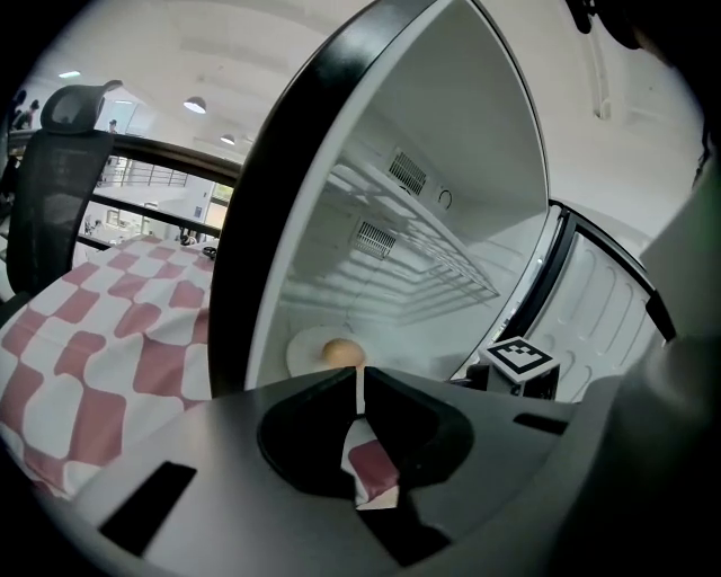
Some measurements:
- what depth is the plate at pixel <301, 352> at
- I'd say 22 cm.
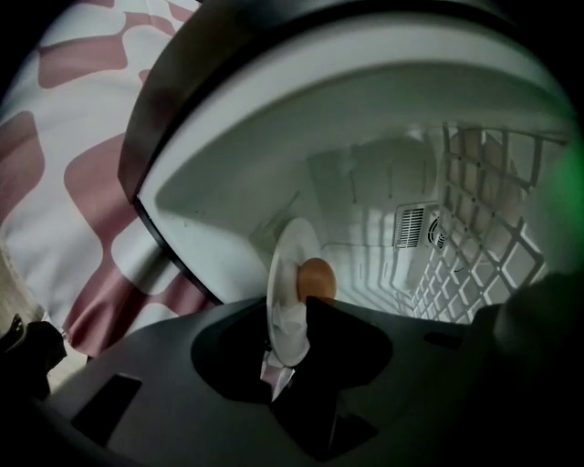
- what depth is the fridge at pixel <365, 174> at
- I'd say 19 cm.
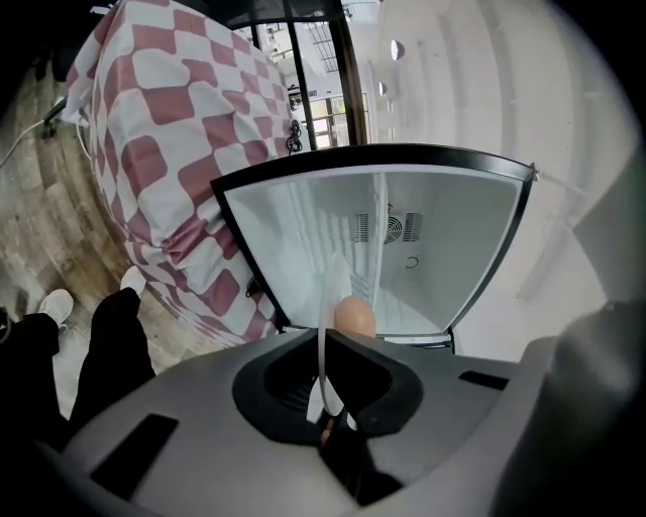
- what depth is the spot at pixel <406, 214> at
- I'd say 36 cm.
